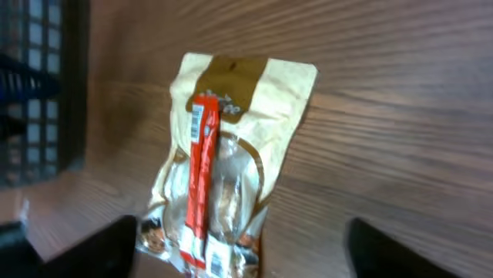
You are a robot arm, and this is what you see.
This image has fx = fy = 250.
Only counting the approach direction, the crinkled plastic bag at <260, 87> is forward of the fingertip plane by 13.4cm.
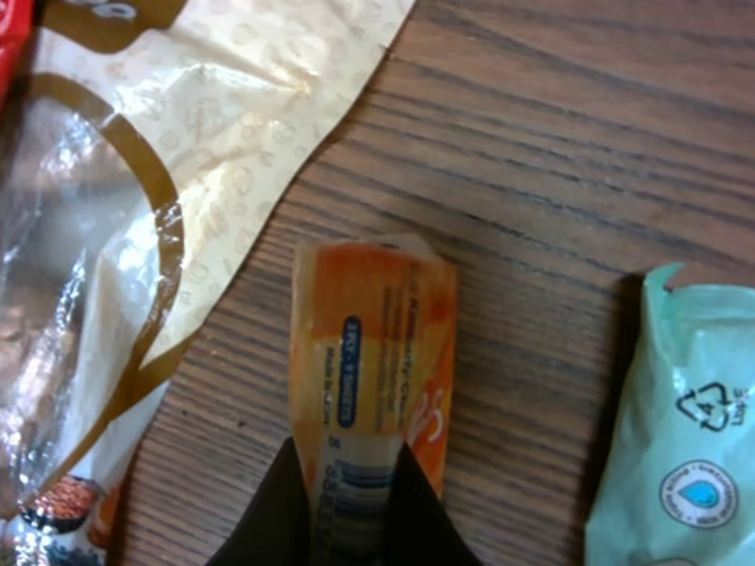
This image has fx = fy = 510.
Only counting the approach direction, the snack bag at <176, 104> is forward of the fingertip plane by 4.0cm.
